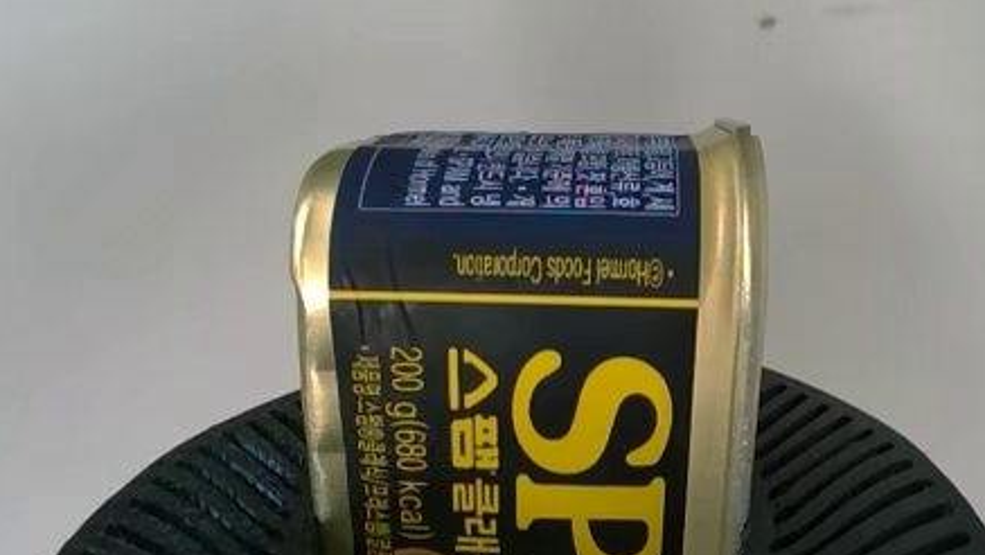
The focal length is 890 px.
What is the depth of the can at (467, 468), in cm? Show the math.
Actual span ≈ 4.5 cm
Endpoints: (309, 465), (748, 475)
Span in pixels = √((748 - 309)² + (475 - 465)²) = 439 px
Distance from the camera = focal length · actual span / span in pixels = 890 · 4.5 / 439 = 9.1 cm
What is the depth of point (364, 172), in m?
0.09
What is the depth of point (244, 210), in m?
0.35
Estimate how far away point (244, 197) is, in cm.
35.1
